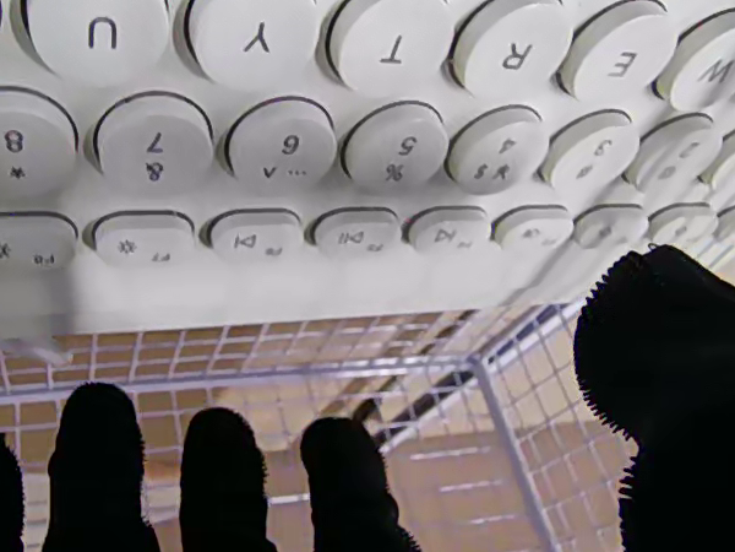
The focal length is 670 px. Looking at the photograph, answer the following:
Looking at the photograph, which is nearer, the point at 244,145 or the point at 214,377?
the point at 244,145

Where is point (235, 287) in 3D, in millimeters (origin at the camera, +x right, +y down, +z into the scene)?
(-25, 2, 124)

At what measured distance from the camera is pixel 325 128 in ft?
0.319

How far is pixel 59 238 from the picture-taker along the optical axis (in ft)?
0.324

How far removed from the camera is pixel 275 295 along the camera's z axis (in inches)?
5.10

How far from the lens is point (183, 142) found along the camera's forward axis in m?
0.092

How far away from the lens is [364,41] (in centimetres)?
8.8

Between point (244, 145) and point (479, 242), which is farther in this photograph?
point (479, 242)

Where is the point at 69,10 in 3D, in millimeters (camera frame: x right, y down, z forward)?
(-34, -30, 73)

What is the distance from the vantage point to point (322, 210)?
0.113 meters

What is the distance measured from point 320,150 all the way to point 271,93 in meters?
0.012

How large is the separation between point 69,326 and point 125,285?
15 millimetres

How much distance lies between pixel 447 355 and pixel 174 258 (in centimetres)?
16.6

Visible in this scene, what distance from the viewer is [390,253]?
0.127m

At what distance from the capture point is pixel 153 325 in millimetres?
127

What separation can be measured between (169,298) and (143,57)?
52 millimetres

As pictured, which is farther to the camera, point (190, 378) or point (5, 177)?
point (190, 378)
